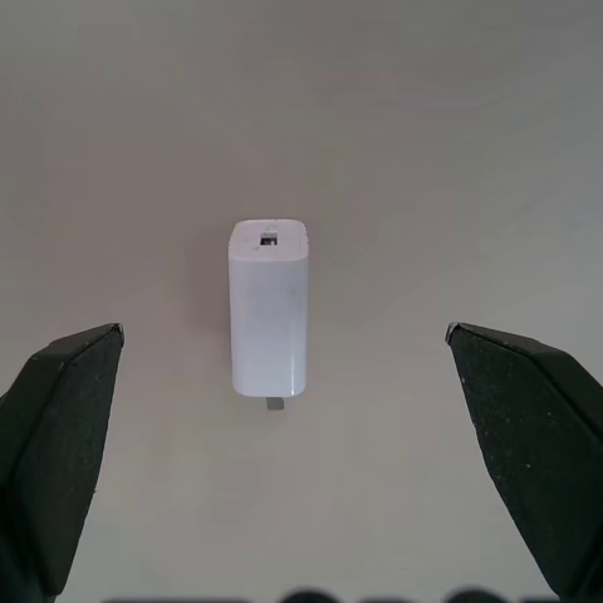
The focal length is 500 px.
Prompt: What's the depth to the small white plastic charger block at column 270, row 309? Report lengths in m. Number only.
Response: 0.144

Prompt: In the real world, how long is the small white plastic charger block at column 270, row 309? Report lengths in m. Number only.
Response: 0.058

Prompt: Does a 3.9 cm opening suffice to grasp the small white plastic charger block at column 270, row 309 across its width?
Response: Yes

